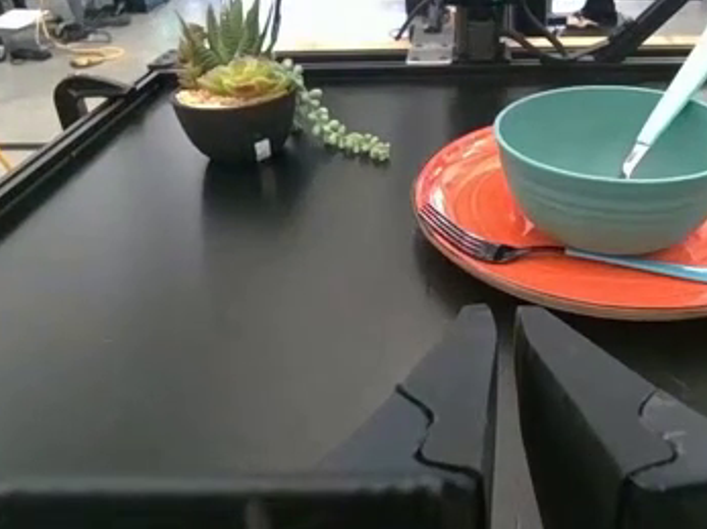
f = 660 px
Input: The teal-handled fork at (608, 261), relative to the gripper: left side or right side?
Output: Right for the teal-handled fork at (608, 261).
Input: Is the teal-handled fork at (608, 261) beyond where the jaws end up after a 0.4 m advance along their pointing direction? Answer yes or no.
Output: No
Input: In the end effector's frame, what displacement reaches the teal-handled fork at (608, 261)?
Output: Shift 0.087 m right, 0.103 m down and 0.276 m forward.
